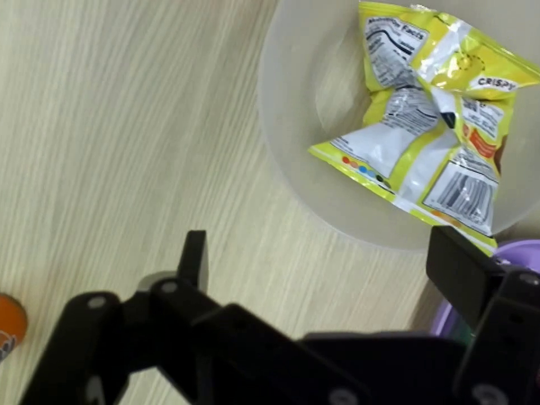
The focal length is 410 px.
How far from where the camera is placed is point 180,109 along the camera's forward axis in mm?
325

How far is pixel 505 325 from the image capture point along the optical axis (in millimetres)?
90

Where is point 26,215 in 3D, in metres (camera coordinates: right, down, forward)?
(-0.209, 0.011, 0.339)

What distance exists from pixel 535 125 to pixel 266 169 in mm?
190

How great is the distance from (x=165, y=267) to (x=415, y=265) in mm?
218

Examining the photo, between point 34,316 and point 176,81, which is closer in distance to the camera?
point 176,81

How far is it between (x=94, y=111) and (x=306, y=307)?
24.7 cm

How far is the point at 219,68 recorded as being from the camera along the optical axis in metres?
0.320

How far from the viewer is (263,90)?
0.239 m

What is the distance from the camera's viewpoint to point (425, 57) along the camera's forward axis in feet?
0.879

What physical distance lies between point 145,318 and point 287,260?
0.838 feet

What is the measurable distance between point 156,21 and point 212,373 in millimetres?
291

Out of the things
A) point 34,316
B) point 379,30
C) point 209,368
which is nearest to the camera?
point 209,368

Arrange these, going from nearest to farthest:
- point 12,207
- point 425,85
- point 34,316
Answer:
point 425,85 → point 12,207 → point 34,316

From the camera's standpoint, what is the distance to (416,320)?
379 millimetres

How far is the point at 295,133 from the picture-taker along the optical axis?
0.298 meters

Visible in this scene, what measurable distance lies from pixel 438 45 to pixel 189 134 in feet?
0.618

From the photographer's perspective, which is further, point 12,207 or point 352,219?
point 12,207

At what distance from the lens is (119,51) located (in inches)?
12.31

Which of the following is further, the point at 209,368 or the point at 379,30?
the point at 379,30

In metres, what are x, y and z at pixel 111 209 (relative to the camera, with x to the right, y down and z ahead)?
(-0.136, 0.006, 0.342)

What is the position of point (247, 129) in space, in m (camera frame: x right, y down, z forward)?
(-0.019, -0.059, 0.332)

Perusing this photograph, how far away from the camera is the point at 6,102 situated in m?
0.317
